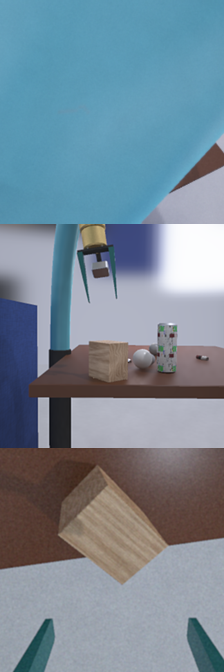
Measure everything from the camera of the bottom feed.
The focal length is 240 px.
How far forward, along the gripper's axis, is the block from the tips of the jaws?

Roughly 4 inches

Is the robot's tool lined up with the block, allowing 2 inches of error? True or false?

True

